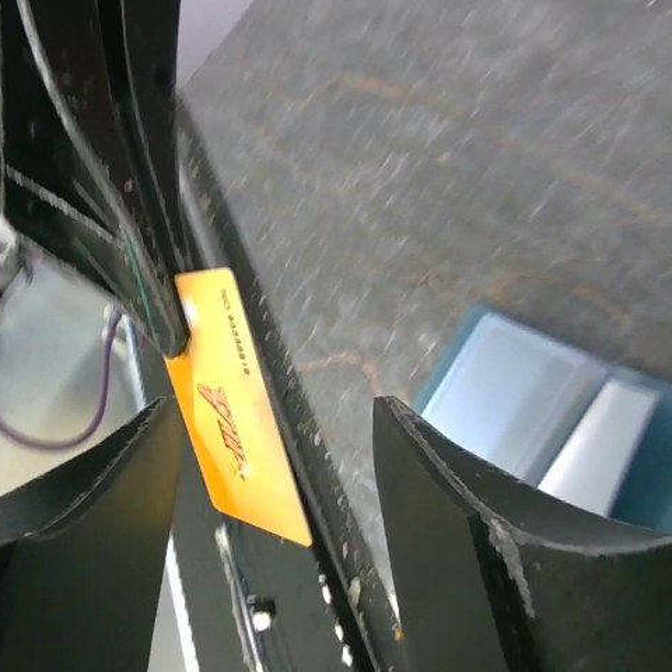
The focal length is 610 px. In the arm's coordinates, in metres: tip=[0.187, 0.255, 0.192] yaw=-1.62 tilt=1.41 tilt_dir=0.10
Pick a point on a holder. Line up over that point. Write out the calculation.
Holder: at (587, 434)
Spot straight below the gripper: (553, 512)
Offset right in the image: about 0.026 m
Offset up in the image: about 0.026 m
Image right, in the arm's axes = (cos(yaw), sin(yaw)) = (cos(-1.62), sin(-1.62)) = (-0.049, -0.999)
Image up, in the arm's axes = (-sin(yaw), cos(yaw)) = (0.999, -0.049)
Move = offset right * image right + offset up * image up = 0.026 * (-0.049, -0.999) + 0.026 * (0.999, -0.049) = (0.025, -0.027) m
Goal = tip + move = (0.187, 0.255) + (0.025, -0.027) = (0.212, 0.228) m
Distance to move = sqrt(0.025^2 + (-0.027)^2) = 0.037 m
Lined up already (within 0.02 m)? 0.037 >= 0.02, so no
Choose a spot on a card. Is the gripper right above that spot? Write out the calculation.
Card: at (241, 406)
Spot straight below the gripper: (553, 512)
Offset right in the image: about -0.027 m
Offset up in the image: about 0.011 m
Image right, in the arm's axes = (cos(yaw), sin(yaw)) = (cos(-1.62), sin(-1.62)) = (-0.049, -0.999)
Image up, in the arm's axes = (-sin(yaw), cos(yaw)) = (0.999, -0.049)
Move = offset right * image right + offset up * image up = -0.027 * (-0.049, -0.999) + 0.011 * (0.999, -0.049) = (0.012, 0.026) m
Goal = tip + move = (0.187, 0.255) + (0.012, 0.026) = (0.199, 0.281) m
Distance to move = sqrt(0.012^2 + 0.026^2) = 0.029 m
Lined up (within 0.02 m)? 0.029 >= 0.02, so no
